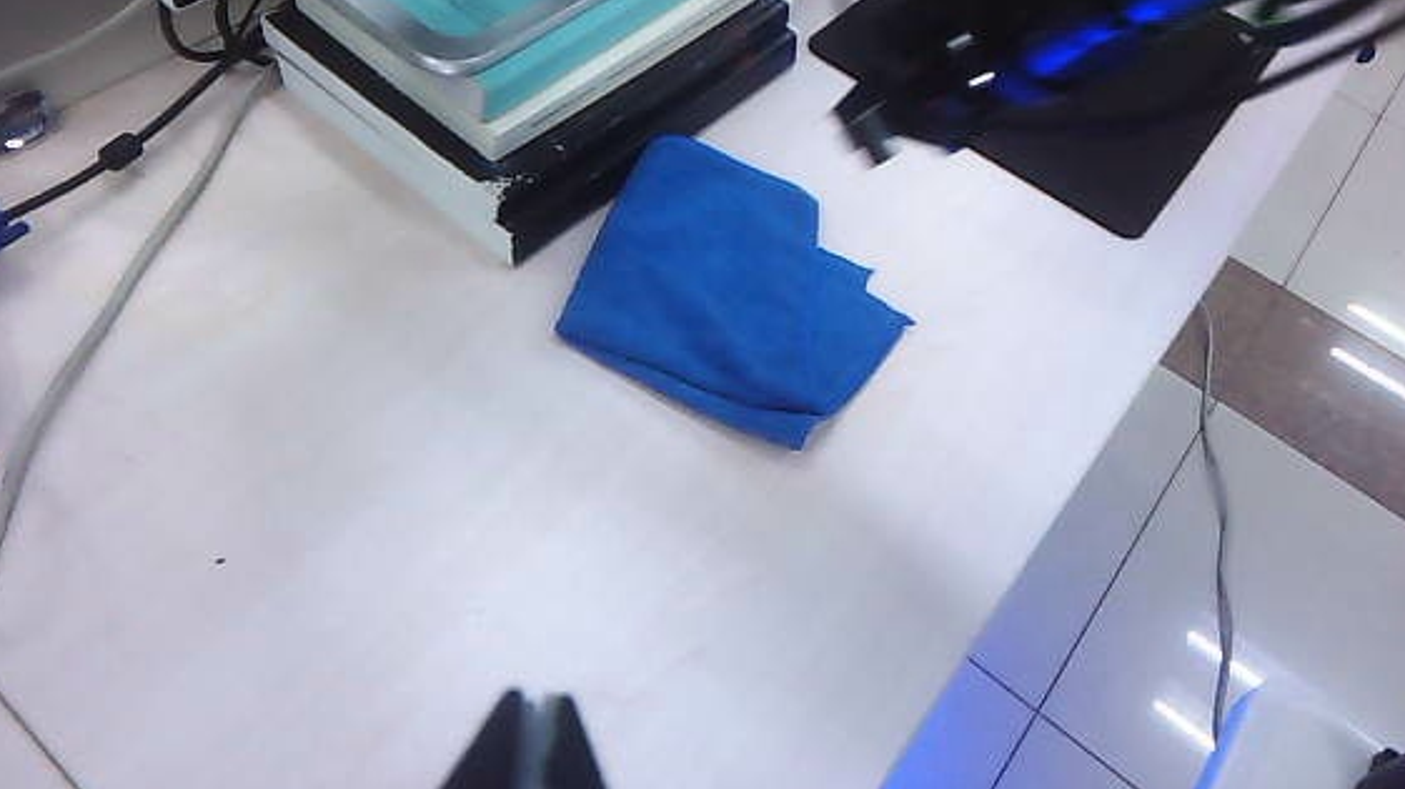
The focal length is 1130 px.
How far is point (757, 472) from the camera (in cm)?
60.5
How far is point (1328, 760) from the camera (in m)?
0.54
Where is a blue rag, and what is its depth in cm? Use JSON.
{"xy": [712, 299], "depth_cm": 66.0}
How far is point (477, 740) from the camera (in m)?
0.49
